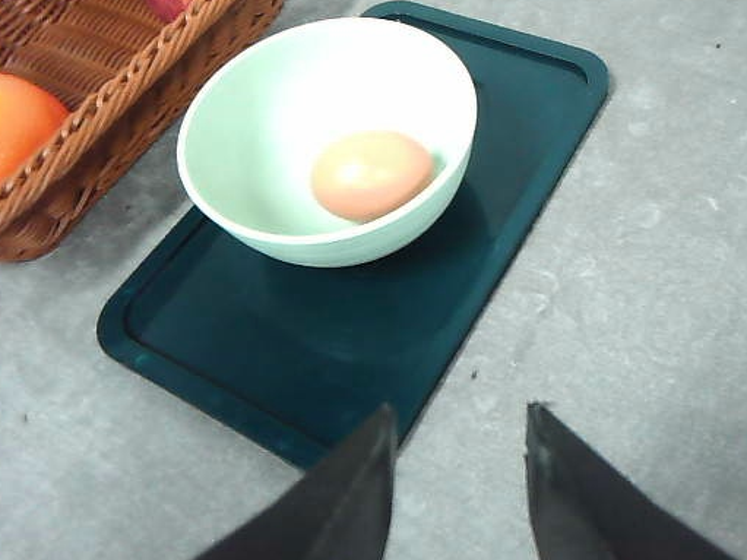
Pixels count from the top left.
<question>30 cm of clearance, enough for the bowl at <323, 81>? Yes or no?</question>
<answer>Yes.</answer>
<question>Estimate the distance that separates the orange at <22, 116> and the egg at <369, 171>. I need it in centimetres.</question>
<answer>17.0</answer>
